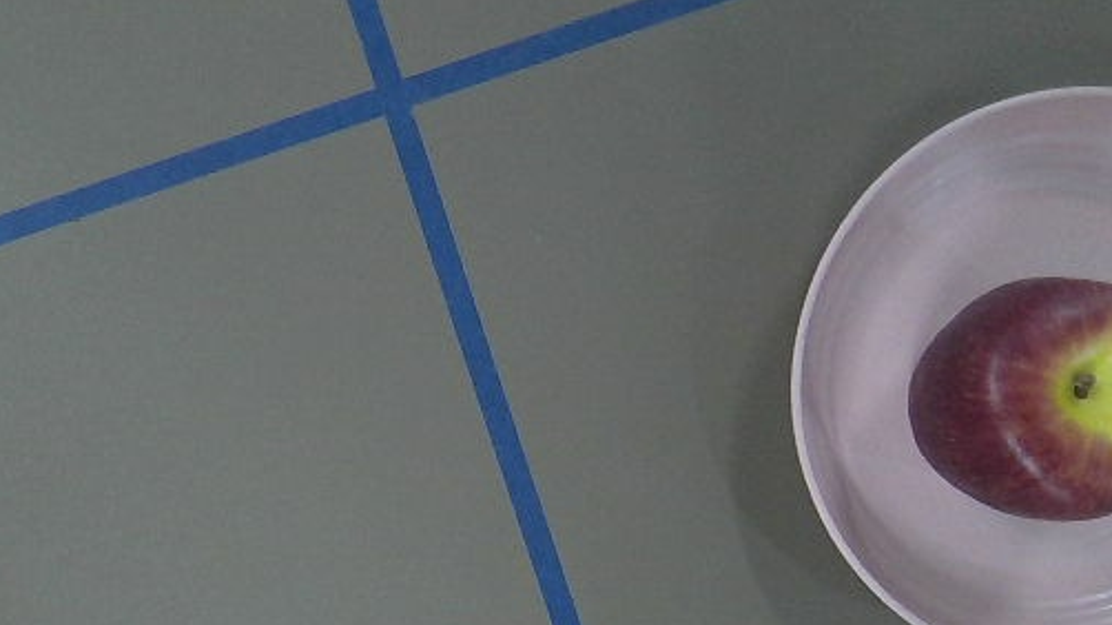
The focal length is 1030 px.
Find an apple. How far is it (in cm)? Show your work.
Location: (1048, 388)
Edges: (1046, 278), (1046, 517)
Span in pixels = 517 - 278 = 239 px
True span ≈ 7.3 cm
Depth = focal length × true span / span in pixels = 1030 × 7.3 / 239 = 31.5 cm
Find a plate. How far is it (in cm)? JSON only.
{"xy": [1059, 180], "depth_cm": 36.0}
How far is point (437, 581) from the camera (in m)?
0.38
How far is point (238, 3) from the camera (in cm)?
37.0
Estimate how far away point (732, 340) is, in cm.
37.5
